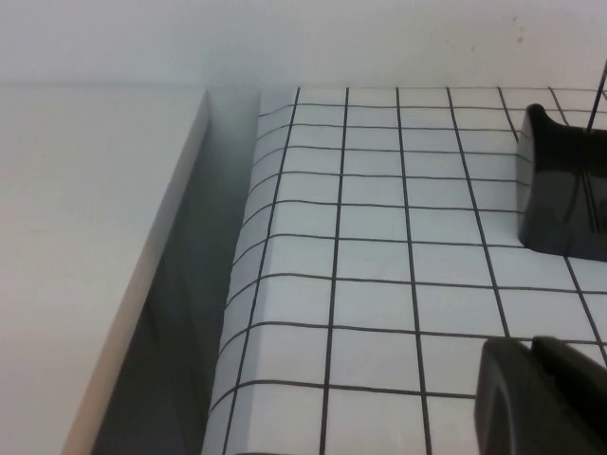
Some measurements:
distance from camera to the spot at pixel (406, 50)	55.9 centimeters
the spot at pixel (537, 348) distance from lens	10.5 centimeters
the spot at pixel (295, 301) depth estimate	36.0 centimeters
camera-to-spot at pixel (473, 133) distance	50.3 centimeters
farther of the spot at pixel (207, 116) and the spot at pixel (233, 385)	The spot at pixel (207, 116)
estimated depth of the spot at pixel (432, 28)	54.5 centimeters
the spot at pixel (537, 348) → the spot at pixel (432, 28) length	49.7 centimeters
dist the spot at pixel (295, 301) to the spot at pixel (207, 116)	30.4 centimeters
